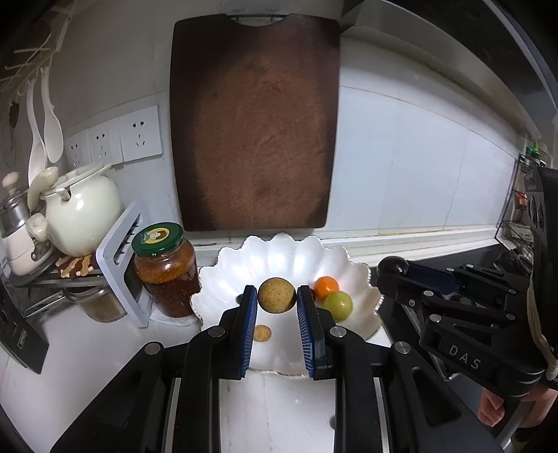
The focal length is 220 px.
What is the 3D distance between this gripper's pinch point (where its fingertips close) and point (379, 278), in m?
0.081

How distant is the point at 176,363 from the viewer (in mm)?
61

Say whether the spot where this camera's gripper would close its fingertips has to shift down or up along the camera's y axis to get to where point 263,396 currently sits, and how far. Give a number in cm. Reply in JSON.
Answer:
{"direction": "down", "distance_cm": 17.3}

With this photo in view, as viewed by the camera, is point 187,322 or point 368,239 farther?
point 368,239

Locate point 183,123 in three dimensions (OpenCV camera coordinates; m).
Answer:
(-0.144, -0.174, 0.276)

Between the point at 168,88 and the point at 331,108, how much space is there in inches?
10.57

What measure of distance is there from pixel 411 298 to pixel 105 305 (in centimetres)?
41.7

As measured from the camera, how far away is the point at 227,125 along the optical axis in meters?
0.288

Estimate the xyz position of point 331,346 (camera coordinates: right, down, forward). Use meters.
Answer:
(0.021, 0.042, 0.073)

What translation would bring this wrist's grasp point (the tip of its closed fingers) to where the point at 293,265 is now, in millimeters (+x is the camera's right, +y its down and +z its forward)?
(33, 22, 286)

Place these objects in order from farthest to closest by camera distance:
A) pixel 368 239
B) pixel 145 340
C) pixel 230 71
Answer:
pixel 368 239
pixel 145 340
pixel 230 71

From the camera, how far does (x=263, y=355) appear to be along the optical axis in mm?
263

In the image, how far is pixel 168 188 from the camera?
35.6 centimetres

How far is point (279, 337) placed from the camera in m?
0.295

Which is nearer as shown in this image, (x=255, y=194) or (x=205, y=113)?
(x=205, y=113)

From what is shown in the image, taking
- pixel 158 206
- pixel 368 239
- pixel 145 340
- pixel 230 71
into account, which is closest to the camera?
pixel 230 71

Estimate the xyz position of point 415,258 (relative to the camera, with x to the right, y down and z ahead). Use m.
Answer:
(0.352, 0.056, 0.461)

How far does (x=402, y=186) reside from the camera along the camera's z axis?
40.7cm

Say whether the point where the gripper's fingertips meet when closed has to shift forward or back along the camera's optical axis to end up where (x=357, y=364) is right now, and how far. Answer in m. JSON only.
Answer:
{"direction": "back", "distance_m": 0.073}

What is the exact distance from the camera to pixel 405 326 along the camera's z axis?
0.299 m

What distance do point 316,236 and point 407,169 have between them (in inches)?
10.04

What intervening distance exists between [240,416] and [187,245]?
25.4cm

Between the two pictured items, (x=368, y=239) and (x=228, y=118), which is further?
(x=368, y=239)

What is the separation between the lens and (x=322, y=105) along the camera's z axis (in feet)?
0.927

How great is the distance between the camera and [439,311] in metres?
0.091

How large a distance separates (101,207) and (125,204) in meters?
0.119

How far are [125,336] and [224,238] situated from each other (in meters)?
0.279
